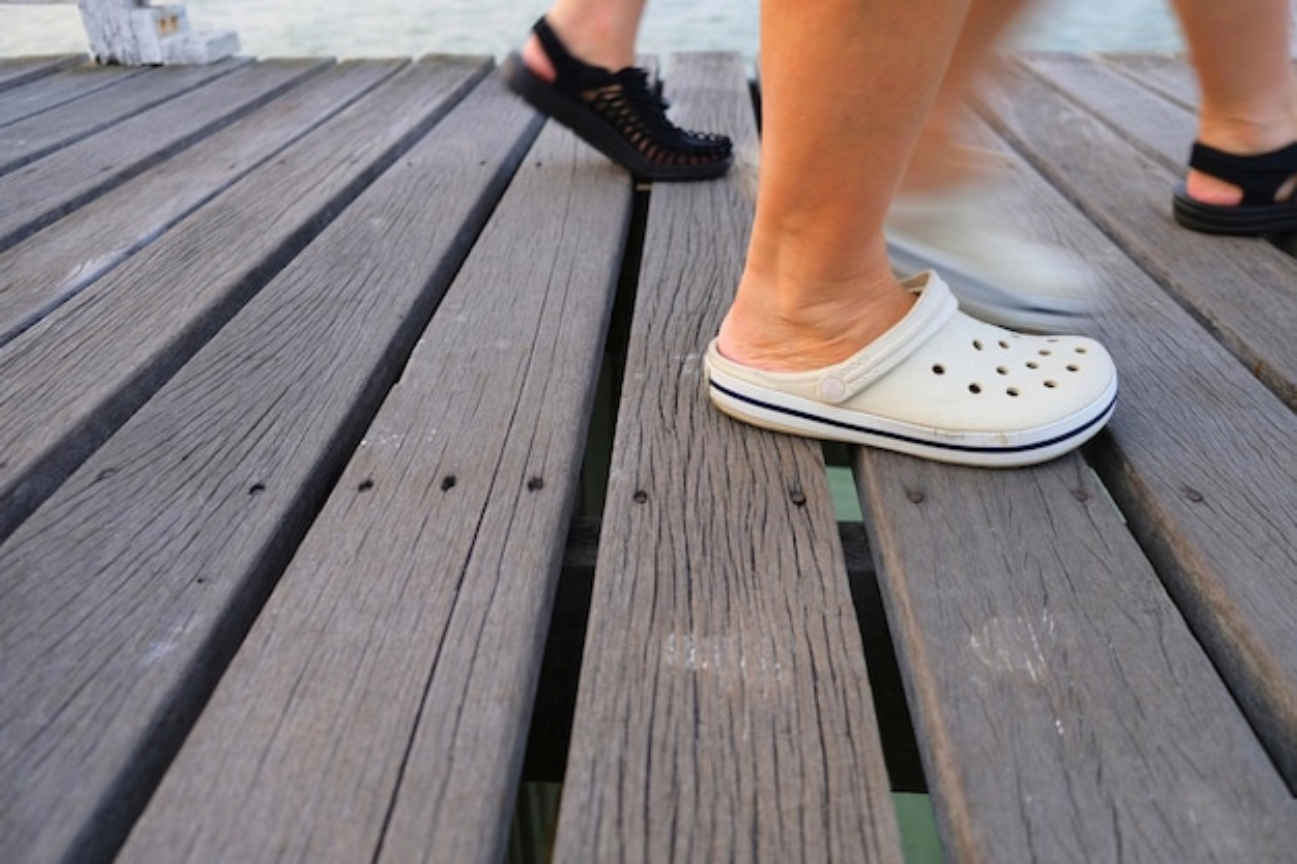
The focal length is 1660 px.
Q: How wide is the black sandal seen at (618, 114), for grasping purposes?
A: 8cm.
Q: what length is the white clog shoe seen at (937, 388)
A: 25cm.
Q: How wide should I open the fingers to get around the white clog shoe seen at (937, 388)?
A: 11cm.
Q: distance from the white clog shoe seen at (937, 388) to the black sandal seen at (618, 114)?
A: 61cm.
